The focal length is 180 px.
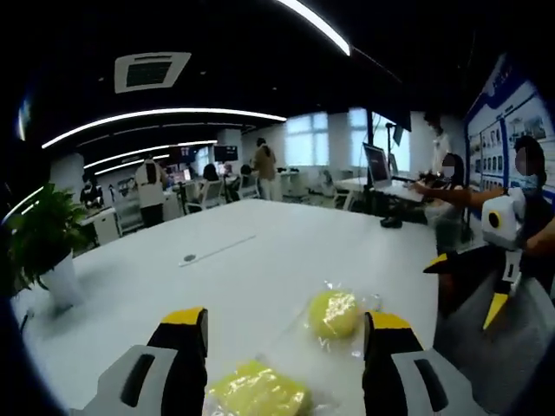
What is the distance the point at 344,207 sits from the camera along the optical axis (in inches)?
89.45

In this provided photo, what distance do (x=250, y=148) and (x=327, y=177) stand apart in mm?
3017

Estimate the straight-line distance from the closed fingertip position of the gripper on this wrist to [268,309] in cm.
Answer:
20.0

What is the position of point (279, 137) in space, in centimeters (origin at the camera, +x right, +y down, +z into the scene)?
(-21.9, -276.9, 515.4)

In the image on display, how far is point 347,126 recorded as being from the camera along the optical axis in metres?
3.97

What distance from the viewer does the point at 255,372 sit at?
14.8 cm

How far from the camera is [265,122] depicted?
5171 mm

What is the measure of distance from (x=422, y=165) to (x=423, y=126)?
948mm

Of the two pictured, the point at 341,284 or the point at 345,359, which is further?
the point at 341,284

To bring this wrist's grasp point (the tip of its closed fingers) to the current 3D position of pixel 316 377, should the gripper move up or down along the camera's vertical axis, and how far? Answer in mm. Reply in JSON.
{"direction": "down", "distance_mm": 136}

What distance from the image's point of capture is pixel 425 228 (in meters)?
0.59

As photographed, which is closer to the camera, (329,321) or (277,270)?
(329,321)

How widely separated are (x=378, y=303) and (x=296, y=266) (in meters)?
0.21

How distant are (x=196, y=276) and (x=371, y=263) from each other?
1.412 ft

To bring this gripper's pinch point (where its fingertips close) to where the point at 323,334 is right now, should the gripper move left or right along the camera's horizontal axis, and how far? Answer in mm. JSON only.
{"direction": "right", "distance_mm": 52}

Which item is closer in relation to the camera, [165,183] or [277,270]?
[277,270]

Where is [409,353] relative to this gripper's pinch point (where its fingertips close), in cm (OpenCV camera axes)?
(5.4, 0.2, -7.5)

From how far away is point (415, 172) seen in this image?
3.29 metres

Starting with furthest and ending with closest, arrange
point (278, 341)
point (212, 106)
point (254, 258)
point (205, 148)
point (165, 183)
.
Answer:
point (205, 148) > point (212, 106) > point (165, 183) > point (254, 258) > point (278, 341)

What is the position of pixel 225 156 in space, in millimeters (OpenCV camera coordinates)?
(-1216, -1420, 3330)

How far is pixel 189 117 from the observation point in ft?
12.29

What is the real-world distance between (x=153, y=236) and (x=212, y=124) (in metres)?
5.23

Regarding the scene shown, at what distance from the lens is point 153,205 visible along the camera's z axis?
210.8 cm

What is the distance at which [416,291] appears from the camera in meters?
0.29

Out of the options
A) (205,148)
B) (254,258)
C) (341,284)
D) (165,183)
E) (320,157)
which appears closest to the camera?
(341,284)

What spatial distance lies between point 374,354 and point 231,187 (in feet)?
10.99

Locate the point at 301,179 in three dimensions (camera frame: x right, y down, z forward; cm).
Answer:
(37.2, -121.8, 457.7)
